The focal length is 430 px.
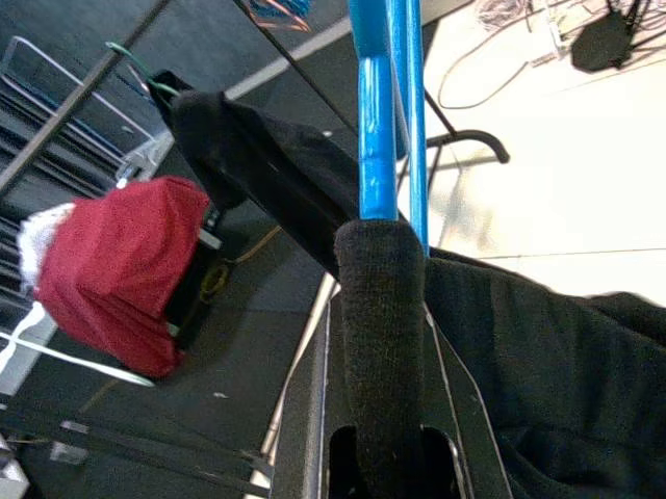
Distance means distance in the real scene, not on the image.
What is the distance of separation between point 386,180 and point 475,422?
0.05 metres

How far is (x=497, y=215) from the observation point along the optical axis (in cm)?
107.5

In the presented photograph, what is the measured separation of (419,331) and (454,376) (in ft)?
0.05

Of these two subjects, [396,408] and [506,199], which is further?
[506,199]

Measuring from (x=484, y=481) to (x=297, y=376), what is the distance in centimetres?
3.6

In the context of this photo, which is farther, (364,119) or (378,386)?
(364,119)

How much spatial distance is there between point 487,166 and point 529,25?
60.1 cm

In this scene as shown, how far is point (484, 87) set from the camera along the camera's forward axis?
1399mm

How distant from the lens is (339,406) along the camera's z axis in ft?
0.22

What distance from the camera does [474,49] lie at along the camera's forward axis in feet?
5.11

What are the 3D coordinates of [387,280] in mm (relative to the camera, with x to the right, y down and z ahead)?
(8, 5, 68)

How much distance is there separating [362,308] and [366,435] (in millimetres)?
19

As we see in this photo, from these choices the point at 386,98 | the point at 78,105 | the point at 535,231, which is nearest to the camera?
the point at 386,98

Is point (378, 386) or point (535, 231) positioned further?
point (535, 231)

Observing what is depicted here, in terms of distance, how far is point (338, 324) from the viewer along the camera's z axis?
82 mm

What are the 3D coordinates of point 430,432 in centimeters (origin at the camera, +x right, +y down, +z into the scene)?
(1.4, 2.8, 6.5)

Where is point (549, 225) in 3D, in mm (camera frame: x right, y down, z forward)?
(486, -52, 969)

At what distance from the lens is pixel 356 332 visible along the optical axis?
6.7cm

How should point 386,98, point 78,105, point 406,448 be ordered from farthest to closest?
1. point 78,105
2. point 386,98
3. point 406,448

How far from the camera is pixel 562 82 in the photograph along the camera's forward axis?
118.2 cm

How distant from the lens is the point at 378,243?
69mm

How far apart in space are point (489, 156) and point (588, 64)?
1.125 feet

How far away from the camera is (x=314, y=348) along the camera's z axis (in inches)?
3.21
